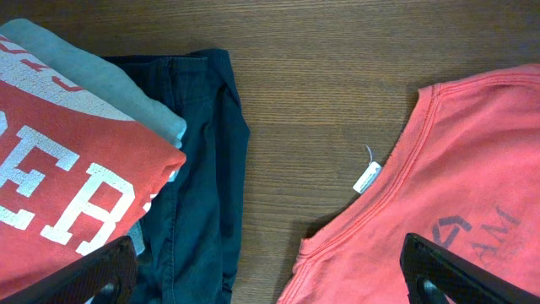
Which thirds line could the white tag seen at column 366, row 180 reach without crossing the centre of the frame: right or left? right
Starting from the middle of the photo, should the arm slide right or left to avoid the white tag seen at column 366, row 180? left
